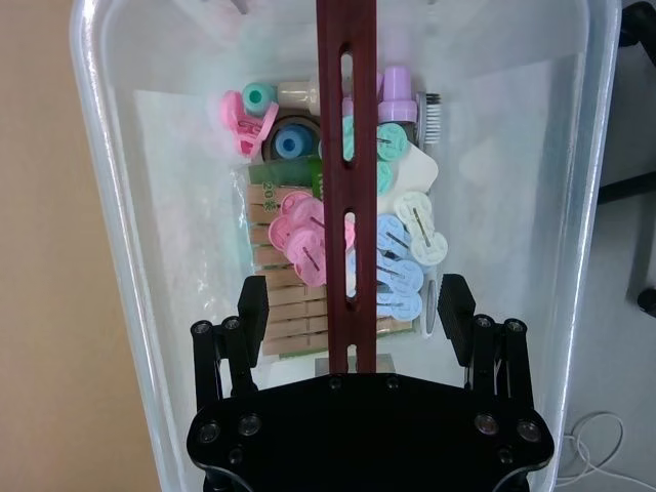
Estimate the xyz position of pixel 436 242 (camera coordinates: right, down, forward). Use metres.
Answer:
(0.075, -0.003, 0.274)

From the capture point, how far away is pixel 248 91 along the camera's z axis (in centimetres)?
26.0

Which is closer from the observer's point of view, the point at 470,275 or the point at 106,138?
the point at 106,138

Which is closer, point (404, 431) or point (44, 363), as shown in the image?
point (404, 431)

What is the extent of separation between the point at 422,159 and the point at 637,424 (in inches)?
45.11

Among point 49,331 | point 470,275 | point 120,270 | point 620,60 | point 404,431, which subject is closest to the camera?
point 404,431

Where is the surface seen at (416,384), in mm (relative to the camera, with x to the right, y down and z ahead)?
(27, 41, 120)

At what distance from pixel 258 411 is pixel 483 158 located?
0.753 feet

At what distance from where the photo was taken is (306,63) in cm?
25.9

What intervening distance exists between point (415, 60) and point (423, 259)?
13.3 cm

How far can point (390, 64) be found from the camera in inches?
10.67

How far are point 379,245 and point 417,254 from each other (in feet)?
0.087

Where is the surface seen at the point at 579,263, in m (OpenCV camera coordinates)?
(0.105, 0.007, 0.165)

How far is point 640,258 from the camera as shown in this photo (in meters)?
0.858

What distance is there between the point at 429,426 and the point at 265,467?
0.045 m

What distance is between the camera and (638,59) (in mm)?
762

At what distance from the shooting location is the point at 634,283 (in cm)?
87.8

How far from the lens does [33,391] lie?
1.342 feet

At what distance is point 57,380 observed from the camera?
0.406 m

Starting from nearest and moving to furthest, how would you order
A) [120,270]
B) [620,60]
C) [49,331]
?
[120,270], [49,331], [620,60]

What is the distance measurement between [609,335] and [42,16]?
1133 millimetres

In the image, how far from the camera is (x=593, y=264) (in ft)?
2.819

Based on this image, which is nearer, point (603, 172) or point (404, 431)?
point (404, 431)
